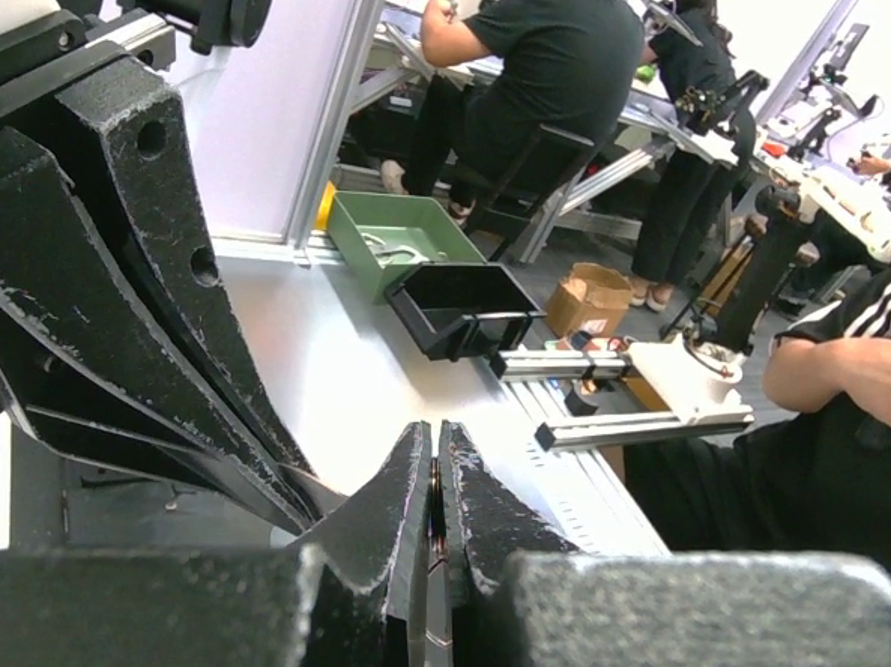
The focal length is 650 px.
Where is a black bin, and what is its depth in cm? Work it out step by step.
Pixel: (472, 325)
Endpoints: (426, 263), (497, 350)
Apparent size = √((497 - 426)² + (350 - 263)²) = 112 px
True size ≈ 15.1 cm
Distance from the camera = focal length × true size / apparent size = 650 × 15.1 / 112 = 87.6 cm
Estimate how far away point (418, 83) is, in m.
2.006
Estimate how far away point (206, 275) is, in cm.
15.9
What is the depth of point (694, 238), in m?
2.945
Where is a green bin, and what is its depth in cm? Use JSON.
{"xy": [409, 221], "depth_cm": 106.3}
